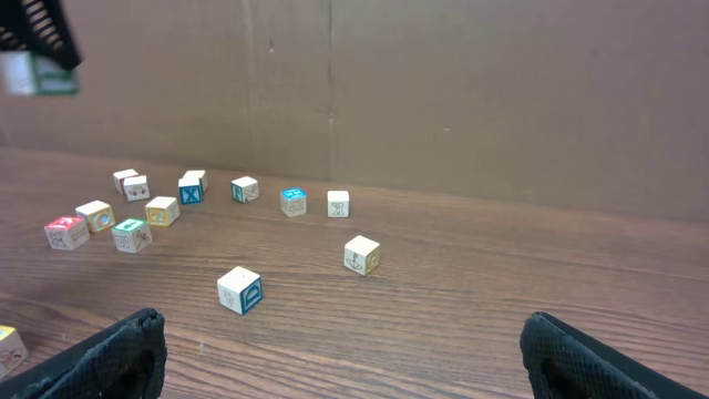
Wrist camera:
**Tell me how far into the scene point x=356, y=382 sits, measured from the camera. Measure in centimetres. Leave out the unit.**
28.5

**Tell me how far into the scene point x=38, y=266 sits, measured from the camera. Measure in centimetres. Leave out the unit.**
40.8

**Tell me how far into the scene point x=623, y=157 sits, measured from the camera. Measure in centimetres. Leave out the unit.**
53.8

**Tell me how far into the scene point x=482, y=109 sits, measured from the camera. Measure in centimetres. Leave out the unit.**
55.2

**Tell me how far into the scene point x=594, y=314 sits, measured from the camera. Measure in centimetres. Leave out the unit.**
36.0

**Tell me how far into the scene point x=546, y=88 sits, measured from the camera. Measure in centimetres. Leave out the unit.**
52.1

